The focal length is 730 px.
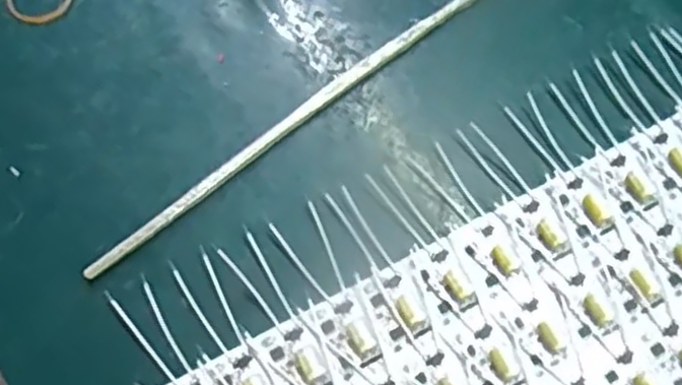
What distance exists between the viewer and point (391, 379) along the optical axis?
28.9 centimetres

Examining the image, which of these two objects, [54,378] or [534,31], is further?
[534,31]

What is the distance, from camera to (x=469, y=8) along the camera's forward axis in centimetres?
33.5

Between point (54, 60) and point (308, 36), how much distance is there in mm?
114

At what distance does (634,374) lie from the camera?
0.288 m

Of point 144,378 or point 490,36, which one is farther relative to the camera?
point 490,36

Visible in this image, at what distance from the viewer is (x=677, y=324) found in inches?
11.62

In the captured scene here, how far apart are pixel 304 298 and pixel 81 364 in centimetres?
9.2

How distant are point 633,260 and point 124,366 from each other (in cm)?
21.1

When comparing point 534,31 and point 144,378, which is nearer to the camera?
point 144,378

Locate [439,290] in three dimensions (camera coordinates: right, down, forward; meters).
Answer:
(0.040, 0.040, 0.299)

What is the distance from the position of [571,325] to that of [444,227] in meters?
0.064

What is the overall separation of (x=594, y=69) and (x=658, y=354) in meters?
0.125

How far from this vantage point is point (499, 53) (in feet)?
1.076

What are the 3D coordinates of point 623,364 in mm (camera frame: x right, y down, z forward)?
(112, 68, 290)

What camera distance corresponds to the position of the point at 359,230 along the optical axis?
0.303 metres

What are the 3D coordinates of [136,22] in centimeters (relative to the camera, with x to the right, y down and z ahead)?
(-9.4, -7.8, 33.6)

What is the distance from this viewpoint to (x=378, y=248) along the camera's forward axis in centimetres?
30.2

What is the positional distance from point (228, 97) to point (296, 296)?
9.4cm

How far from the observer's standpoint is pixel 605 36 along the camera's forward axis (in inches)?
13.04

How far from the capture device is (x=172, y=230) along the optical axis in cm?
30.6
